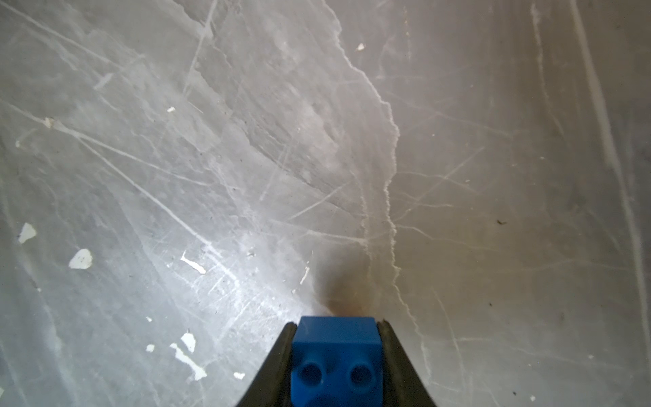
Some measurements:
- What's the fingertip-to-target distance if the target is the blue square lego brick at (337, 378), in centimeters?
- 2.3 centimeters
